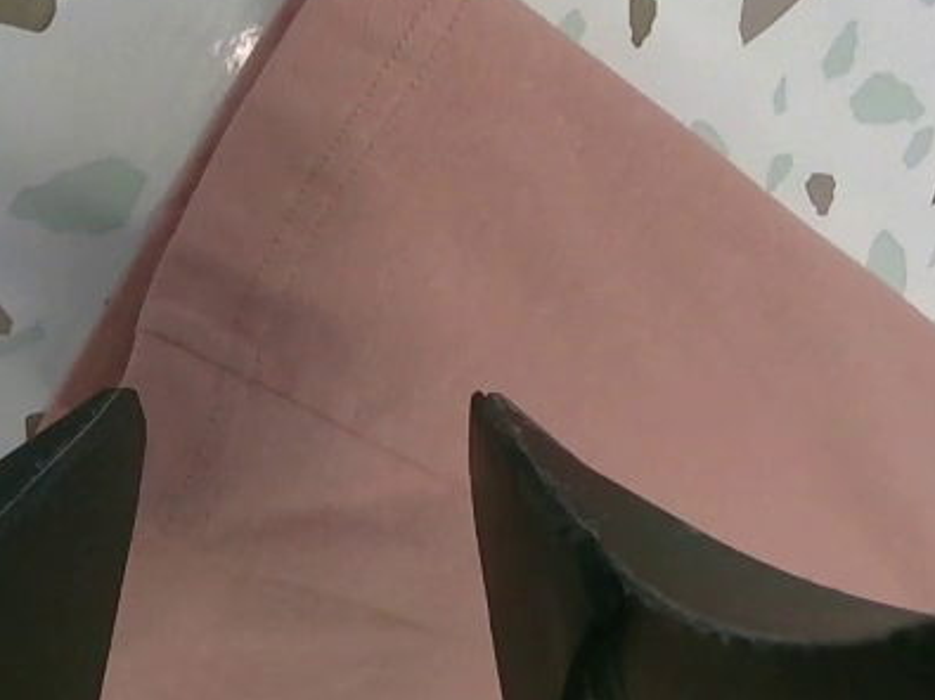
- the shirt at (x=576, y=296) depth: 21 cm.
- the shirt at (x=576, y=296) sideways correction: Right 6 cm.
